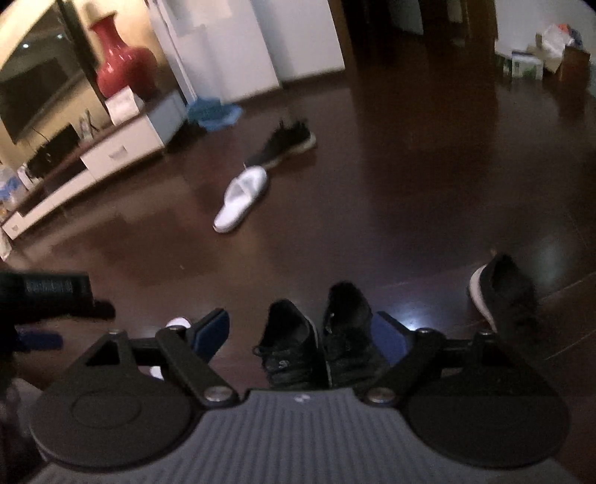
Operator: Does the red vase seen at (123, 63) lie farther from the camera than the white sole seen at (478, 291)? Yes or no?
Robot: Yes
Operator: Work out whether the lone black sneaker seen at (282, 147) or the low white TV console seen at (93, 164) is the more distant one.
Robot: The low white TV console
Operator: Please report the distance between the lens and the blue cloth seen at (214, 111).
Robot: 133.1cm
Operator: how far away is the spot at (264, 23) from the camera in this shot
Robot: 117.2cm
Operator: How far into the scene is the spot at (503, 310), counting from the camera?
Robot: 33.8cm
